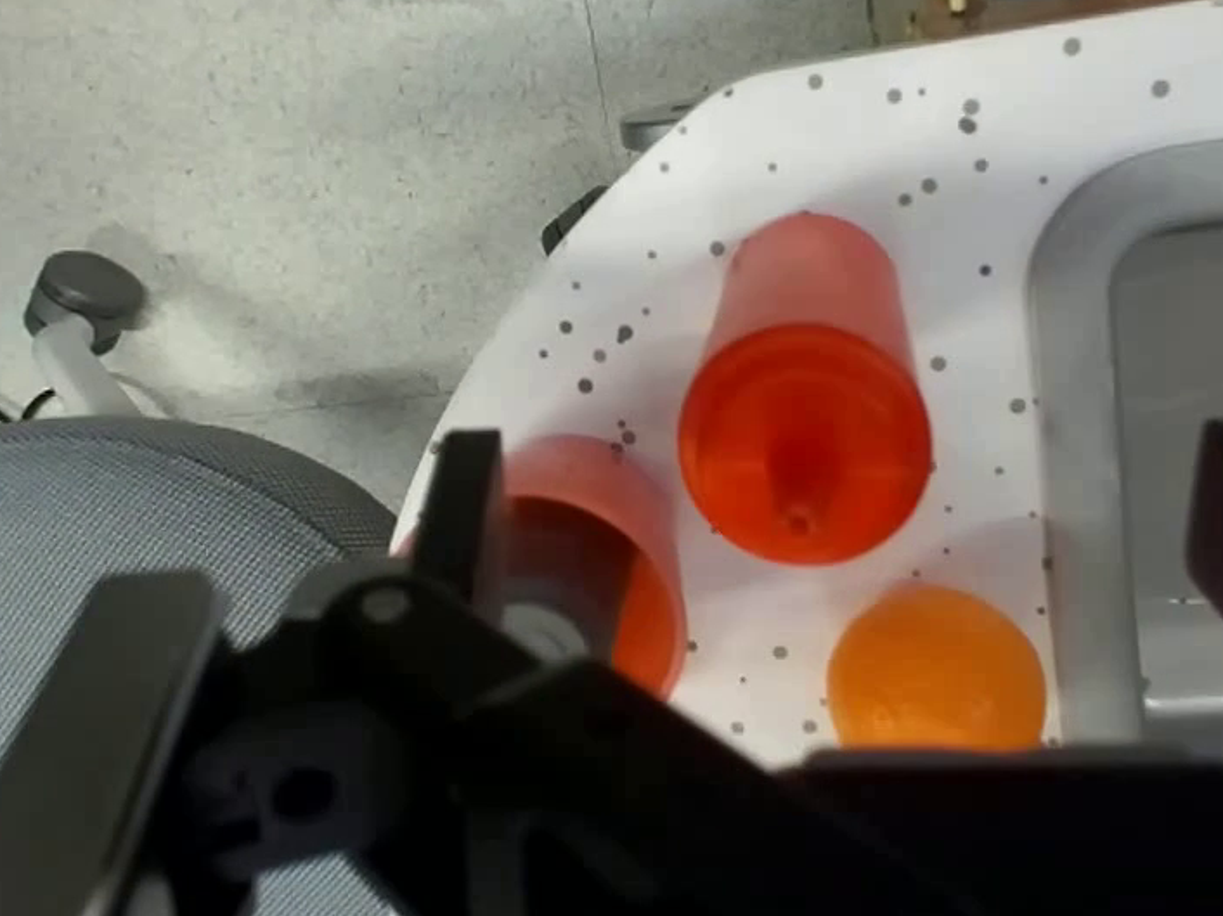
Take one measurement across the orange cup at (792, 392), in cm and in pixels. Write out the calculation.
Actual size ≈ 3.2 cm
Edge pixels: (681, 417), (911, 367)
Apparent size = √((911 − 681)² + (417 − 367)²) = 235 px
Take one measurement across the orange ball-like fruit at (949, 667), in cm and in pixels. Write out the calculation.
Actual size ≈ 4.0 cm
Edge pixels: (829, 665), (1042, 670)
Apparent size = √((1042 − 829)² + (670 − 665)²) = 213 px
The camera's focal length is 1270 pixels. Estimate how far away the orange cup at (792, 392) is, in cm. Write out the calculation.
Distance from the camera = focal length × actual size / apparent size = 1270 × 3.2 / 235 = 17.3 cm
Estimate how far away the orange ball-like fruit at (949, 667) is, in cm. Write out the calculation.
Distance from the camera = focal length × actual size / apparent size = 1270 × 4.0 / 213 = 23.8 cm
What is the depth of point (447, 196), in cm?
86.2
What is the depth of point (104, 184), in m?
0.90
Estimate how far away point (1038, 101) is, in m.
0.23
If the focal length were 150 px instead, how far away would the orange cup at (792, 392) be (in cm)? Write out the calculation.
Distance from the camera = focal length × actual size / apparent size = 150 × 3.2 / 235 = 2.0 cm
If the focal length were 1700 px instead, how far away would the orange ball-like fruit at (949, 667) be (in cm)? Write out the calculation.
Distance from the camera = focal length × actual size / apparent size = 1700 × 4.0 / 213 = 31.9 cm
